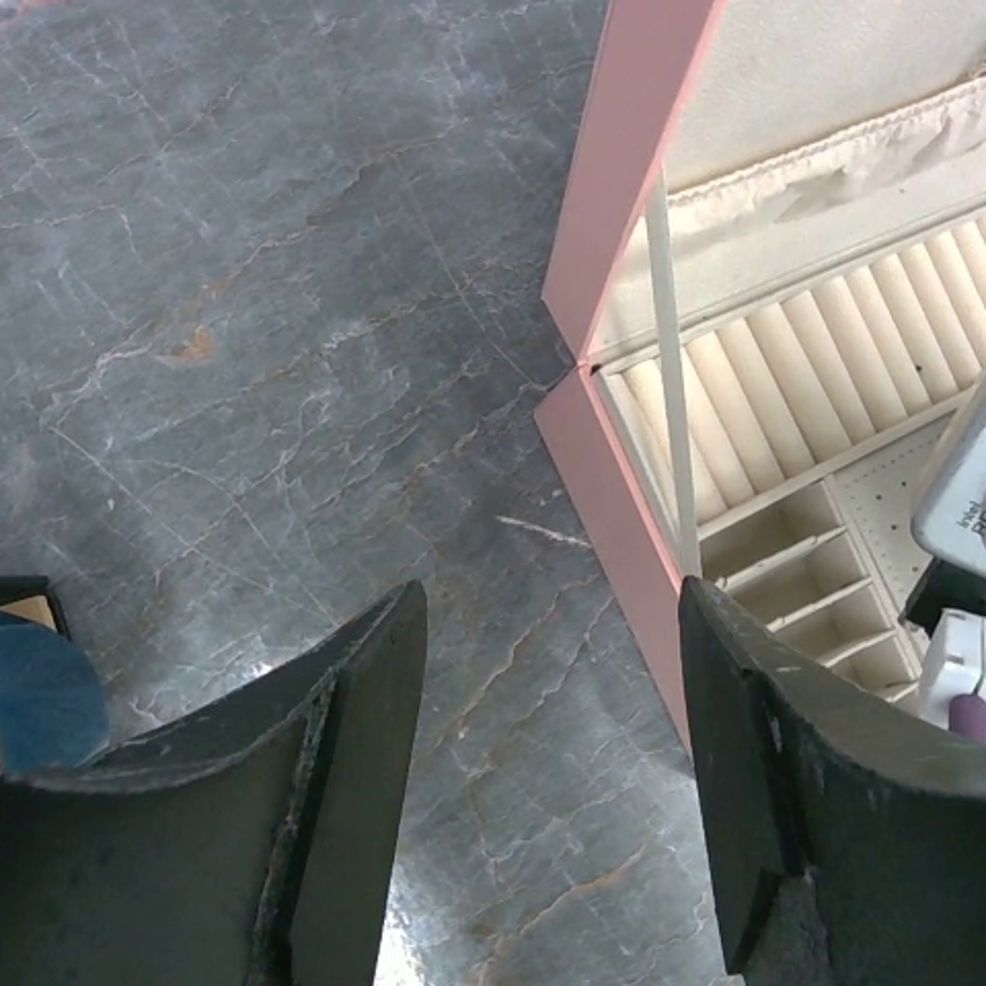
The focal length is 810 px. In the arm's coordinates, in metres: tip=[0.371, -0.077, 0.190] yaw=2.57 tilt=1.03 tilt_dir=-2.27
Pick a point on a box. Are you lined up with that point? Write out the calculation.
Box: at (611, 485)
Where the gripper would land if it went straight down: (465, 605)
Offset right in the picture: about 0.045 m
Offset up in the picture: about 0.041 m
Picture right, in the arm's axes = (cos(yaw), sin(yaw)) = (cos(2.57), sin(2.57)) = (-0.841, 0.541)
Picture up, in the arm's axes = (-sin(yaw), cos(yaw)) = (-0.541, -0.841)
Move = offset right * picture right + offset up * picture up = 0.045 * (-0.841, 0.541) + 0.041 * (-0.541, -0.841) = (-0.060, -0.010) m
Target = tip + move = (0.371, -0.077) + (-0.060, -0.010) = (0.311, -0.087) m
Length of the move = sqrt((-0.060)^2 + (-0.010)^2) = 0.061 m
Lined up (within 0.02 m)? 0.061 >= 0.02, so no
